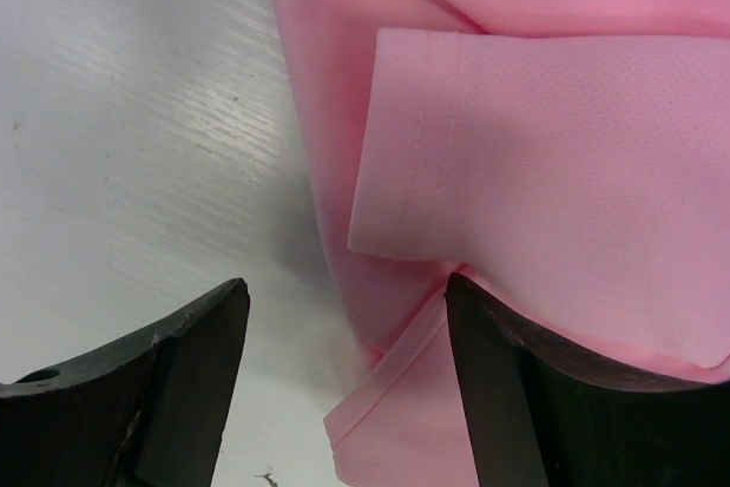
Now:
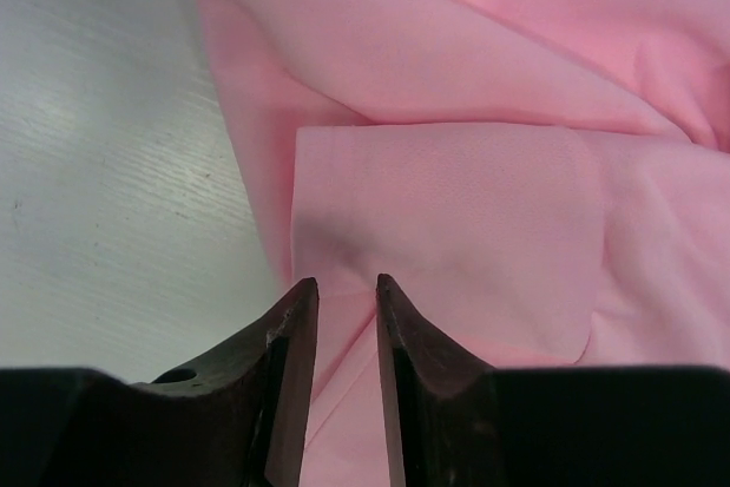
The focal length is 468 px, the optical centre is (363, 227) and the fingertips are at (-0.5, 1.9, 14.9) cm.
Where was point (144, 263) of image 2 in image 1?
[161, 204]
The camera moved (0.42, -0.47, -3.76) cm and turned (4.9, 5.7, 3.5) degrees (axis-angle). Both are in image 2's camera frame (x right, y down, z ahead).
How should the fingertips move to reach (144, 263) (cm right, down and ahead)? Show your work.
Match in image 1: (161, 204)
Lens distortion: small
Without the rotation = (161, 204) rotated by (-4.9, -5.7, -3.5) degrees = (103, 258)
Parallax in x = 103 - 144 = -41 px
Pixels from centre = 103 - 363 = -260 px
Depth = (focal length * move right - pixels from centre * move ahead) / parallax = (468 * 0.42 - (-260) * (-3.76)) / (-41) = (196.56 - 977.6) / (-41) = -781.04 / (-41) = 19.0 cm
Right of the camera = (x - centre x) * depth / focal length = (144 - 363) * 19.0 / 468 = -8.9 cm
Down from the camera = (y - centre y) * depth / focal length = (263 - 227) * 19.0 / 468 = 1.5 cm
Offset = (right, down, depth) - fingertips = (-8.9, 1.5, 19.0) - (-0.5, 1.9, 14.9) = (-8.4, -0.4, 4.1) cm
Between the fingers? no
